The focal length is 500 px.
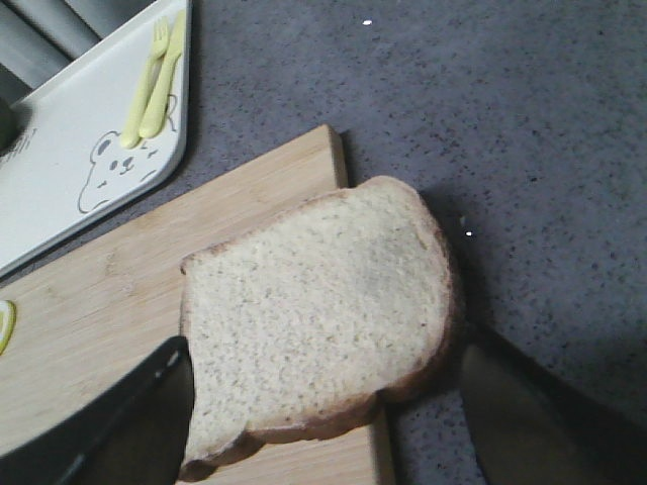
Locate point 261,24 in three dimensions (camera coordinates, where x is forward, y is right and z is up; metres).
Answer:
(0.421, -0.050, 0.173)

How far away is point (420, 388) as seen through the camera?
0.18 meters

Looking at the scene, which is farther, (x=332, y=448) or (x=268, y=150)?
(x=268, y=150)

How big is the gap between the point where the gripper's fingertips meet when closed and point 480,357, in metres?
0.03

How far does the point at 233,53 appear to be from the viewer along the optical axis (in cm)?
42.3

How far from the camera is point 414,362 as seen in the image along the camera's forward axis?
0.18 metres

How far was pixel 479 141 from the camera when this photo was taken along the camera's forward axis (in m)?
0.25

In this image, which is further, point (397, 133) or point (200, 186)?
point (200, 186)

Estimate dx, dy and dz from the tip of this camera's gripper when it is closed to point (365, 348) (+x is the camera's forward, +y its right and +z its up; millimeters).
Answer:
(76, 14, -13)

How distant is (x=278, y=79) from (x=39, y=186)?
27.7cm

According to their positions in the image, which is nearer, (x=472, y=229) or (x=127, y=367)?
(x=472, y=229)

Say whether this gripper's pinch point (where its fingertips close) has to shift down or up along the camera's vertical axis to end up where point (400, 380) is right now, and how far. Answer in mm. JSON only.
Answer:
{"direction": "down", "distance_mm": 22}

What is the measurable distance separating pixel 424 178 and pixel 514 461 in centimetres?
18.3

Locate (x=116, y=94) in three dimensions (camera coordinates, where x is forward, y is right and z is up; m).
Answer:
(0.497, -0.202, 0.135)

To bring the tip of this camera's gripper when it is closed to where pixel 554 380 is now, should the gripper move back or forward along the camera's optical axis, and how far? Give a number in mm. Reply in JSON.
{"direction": "back", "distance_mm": 30}

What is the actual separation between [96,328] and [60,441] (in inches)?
10.30

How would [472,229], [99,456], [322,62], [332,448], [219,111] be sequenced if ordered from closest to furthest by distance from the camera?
[99,456] < [332,448] < [472,229] < [322,62] < [219,111]

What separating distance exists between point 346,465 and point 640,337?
11.6 cm

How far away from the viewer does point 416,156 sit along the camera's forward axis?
0.873 feet

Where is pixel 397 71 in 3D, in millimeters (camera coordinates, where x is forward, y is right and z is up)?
(306, 47, 98)

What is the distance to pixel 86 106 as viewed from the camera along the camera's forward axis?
51.9 cm

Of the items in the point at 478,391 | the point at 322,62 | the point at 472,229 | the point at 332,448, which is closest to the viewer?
the point at 478,391

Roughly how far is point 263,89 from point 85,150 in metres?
0.21

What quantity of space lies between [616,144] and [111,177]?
36.6 cm

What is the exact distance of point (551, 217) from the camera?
21.2 cm

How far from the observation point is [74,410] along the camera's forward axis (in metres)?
0.29

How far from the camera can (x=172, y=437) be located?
0.317 feet
